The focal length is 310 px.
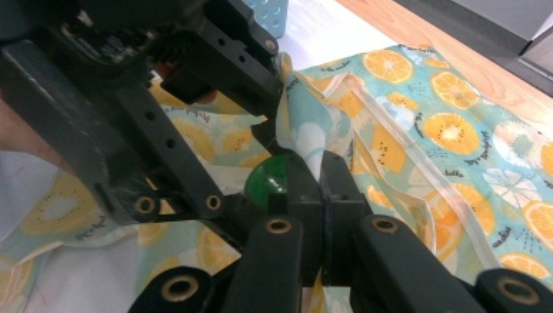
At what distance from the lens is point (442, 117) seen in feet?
0.91

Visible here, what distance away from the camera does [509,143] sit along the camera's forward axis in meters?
0.26

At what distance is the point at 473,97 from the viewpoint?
0.29m

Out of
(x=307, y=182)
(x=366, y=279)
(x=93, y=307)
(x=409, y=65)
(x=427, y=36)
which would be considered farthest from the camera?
(x=427, y=36)

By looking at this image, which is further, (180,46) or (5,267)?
(5,267)

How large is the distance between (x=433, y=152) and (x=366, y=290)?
8.50 inches

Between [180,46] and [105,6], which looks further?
[180,46]

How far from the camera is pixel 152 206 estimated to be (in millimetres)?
93

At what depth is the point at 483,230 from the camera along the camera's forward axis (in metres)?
0.20

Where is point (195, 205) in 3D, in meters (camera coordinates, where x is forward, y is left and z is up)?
(0.104, 0.027, -0.016)

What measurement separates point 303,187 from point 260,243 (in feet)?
0.09

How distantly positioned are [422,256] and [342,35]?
0.34m

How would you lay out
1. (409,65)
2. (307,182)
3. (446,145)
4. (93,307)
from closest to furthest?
(307,182) < (93,307) < (446,145) < (409,65)

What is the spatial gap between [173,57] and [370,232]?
0.10 metres

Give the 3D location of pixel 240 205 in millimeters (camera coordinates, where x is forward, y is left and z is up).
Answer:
(106, 12, -16)

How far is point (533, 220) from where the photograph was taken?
0.21 meters

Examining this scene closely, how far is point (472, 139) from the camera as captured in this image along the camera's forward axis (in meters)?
0.26

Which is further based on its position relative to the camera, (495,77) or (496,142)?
(495,77)

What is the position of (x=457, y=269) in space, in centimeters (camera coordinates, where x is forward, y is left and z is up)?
(19.5, -11.7, -7.3)

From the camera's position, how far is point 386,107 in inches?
11.17

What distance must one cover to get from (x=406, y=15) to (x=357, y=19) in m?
0.09

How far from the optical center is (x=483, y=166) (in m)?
0.24

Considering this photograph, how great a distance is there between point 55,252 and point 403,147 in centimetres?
26.1
